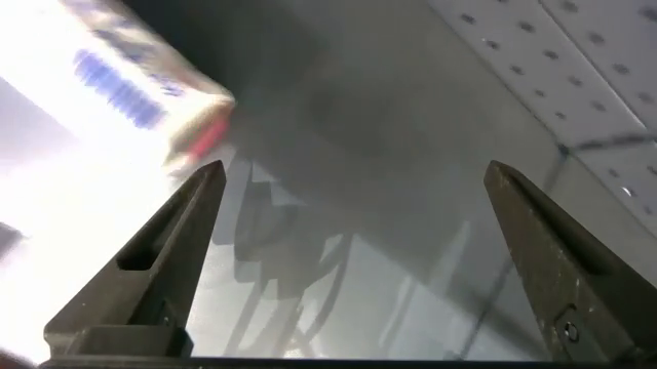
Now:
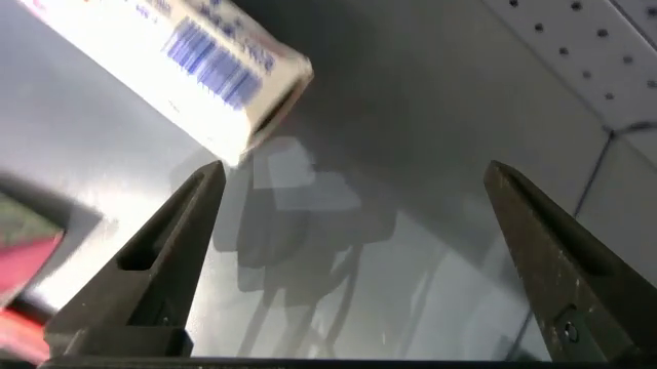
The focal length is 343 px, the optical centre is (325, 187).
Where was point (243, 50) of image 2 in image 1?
[150, 79]
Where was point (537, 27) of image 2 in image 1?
[492, 44]
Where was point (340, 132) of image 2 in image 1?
[282, 150]
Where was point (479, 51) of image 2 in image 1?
[434, 66]
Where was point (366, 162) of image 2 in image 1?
[310, 181]
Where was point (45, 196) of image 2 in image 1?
out of view
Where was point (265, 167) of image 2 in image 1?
hidden
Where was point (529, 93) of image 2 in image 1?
[483, 110]
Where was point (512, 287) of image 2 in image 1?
[457, 305]
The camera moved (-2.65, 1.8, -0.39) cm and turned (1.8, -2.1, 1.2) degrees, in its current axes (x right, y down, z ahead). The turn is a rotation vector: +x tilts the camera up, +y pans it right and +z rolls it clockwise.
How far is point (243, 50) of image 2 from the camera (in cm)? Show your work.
Match in image 1: (150, 79)
Lens distortion: small
Corrected for the turn = (150, 79) rotated by (-1.8, 2.1, -1.2) degrees = (165, 96)
Disparity in x = 165 - 243 = -78 px
Pixels from centre = 165 - 325 = -160 px
Depth = (focal length * move right - pixels from centre * move ahead) / disparity = (343 * (-2.65) - (-160) * (-0.39)) / (-78) = (-908.95 - 62.4) / (-78) = -971.35 / (-78) = 12.5 cm
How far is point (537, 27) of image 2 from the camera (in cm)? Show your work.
Match in image 1: (492, 44)
Lens distortion: small
Corrected for the turn = (492, 44) rotated by (-1.8, 2.1, -1.2) degrees = (503, 50)
Disparity in x = 503 - 537 = -34 px
Pixels from centre = 503 - 325 = 178 px
Depth = (focal length * move right - pixels from centre * move ahead) / disparity = (343 * (-2.65) - 178 * (-0.39)) / (-34) = (-908.95 - (-69.42)) / (-34) = -839.53 / (-34) = 24.7 cm
